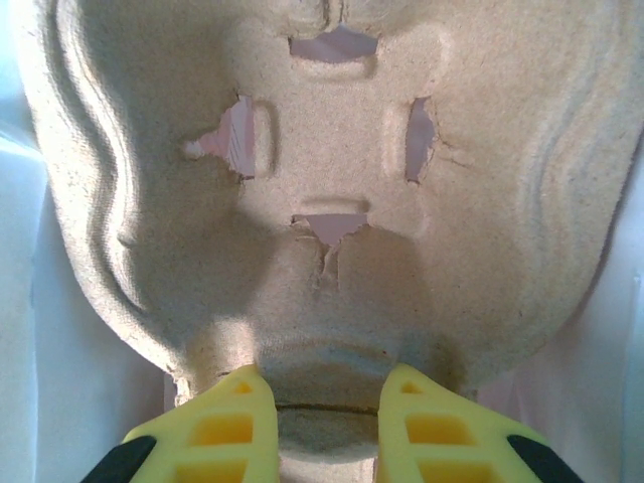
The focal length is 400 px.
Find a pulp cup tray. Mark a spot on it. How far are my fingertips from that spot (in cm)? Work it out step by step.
Where the fingertips would meet: pixel (329, 391), depth ≈ 9.3 cm
Pulp cup tray: pixel (332, 151), depth ≈ 10.1 cm
Ahead = object depth − fingertip depth = 10.1 − 9.3 = 0.8 cm
Right of the fingertips ≈ 0.1 cm
Down from the fingertips ≈ -5.9 cm
Distance = √(ahead² + right² + down²) = √(0.8² + 0.1² + (-5.9)²) = 6.0 cm
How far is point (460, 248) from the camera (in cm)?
9.3
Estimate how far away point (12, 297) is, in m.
0.125
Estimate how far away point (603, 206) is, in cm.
7.5
